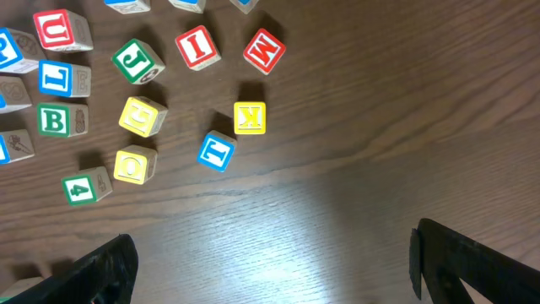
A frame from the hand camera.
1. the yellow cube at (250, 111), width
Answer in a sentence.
A gripper closing on the yellow cube at (250, 111) needs an opening of about 0.030 meters.
